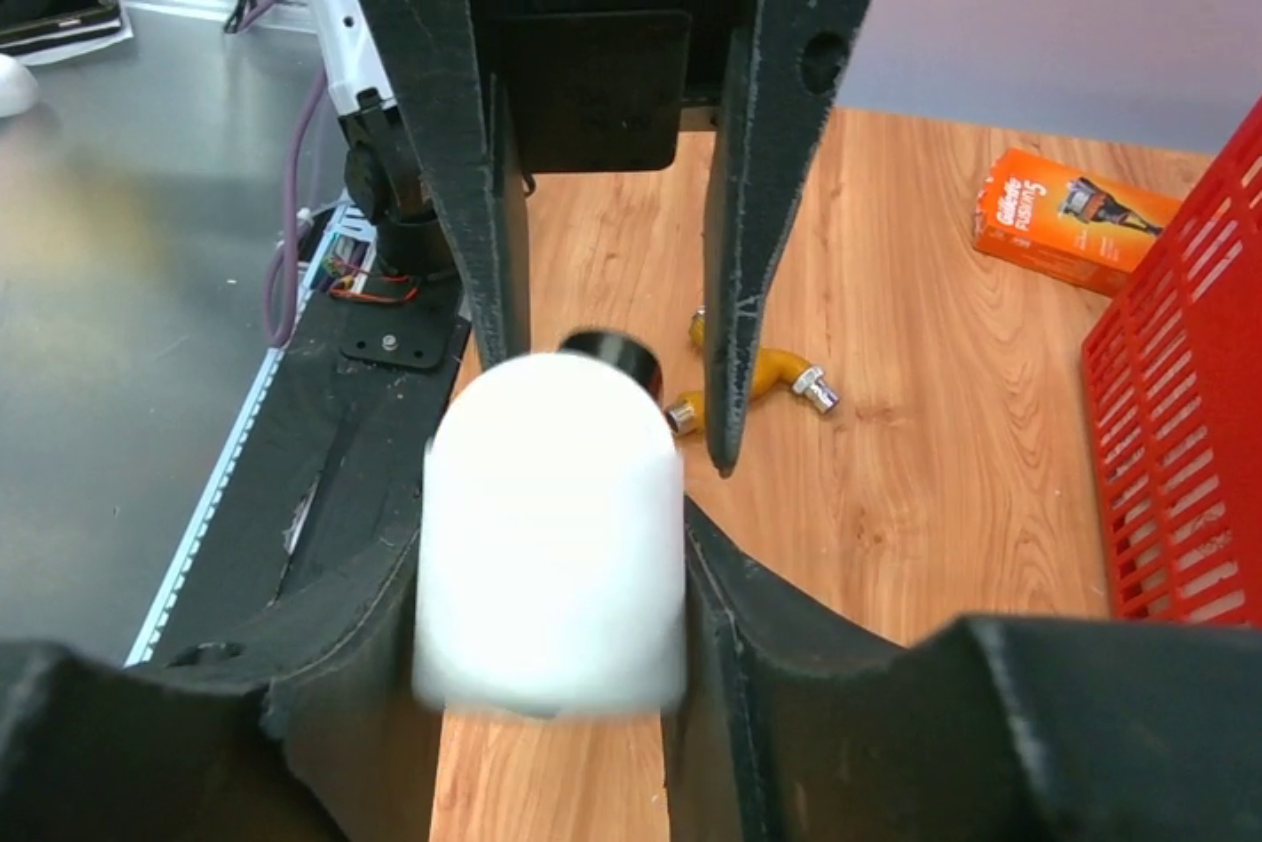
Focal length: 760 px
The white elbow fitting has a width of 0.03 m.
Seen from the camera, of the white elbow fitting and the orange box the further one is the orange box.
